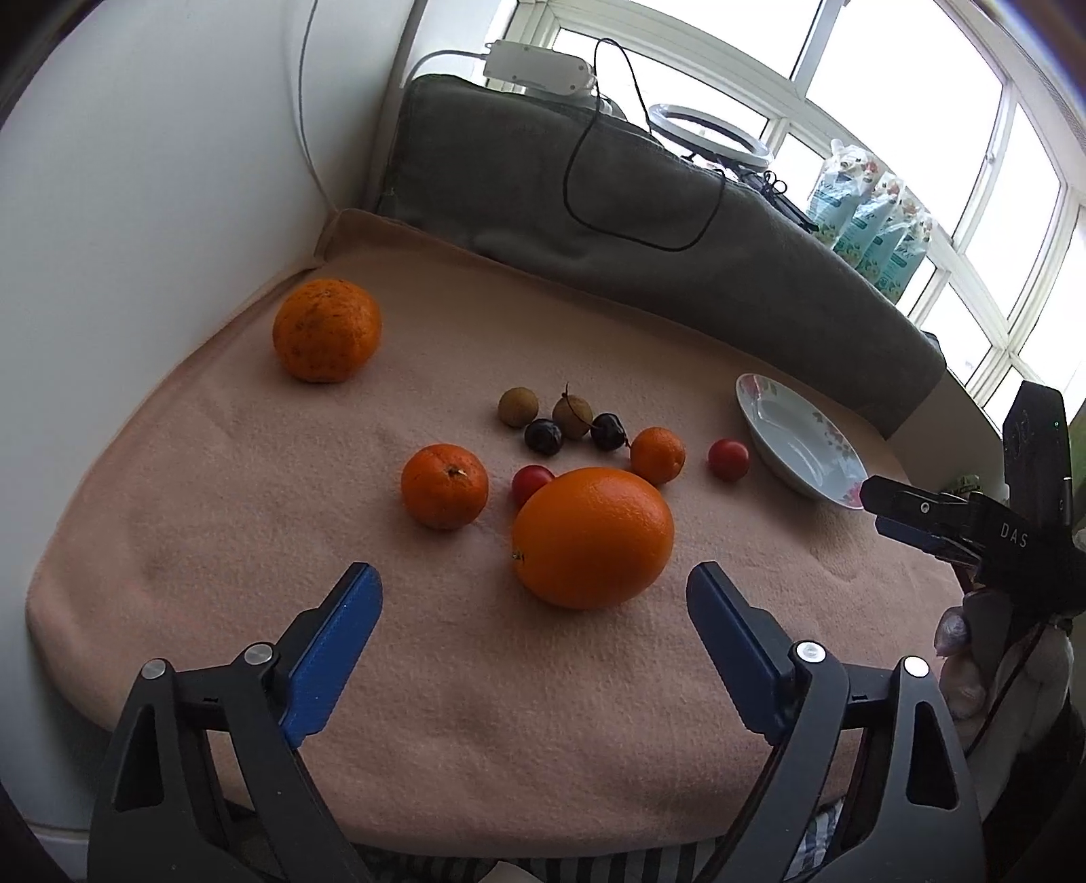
Q: Drag the plate at (797, 439) horizontally toward the nearest side edge of the frame. Which of its sides is at the front, right or left?
A: right
Q: Would recording the width of the tiny red fruit at (729, 458) in place of the width of the orange at (594, 538) underestimate or overestimate the true width of the orange at (594, 538)?
A: underestimate
Q: Centered and lined up on top of the orange at (594, 538), would the tiny red fruit at (729, 458) extend past both ends of it?
A: no
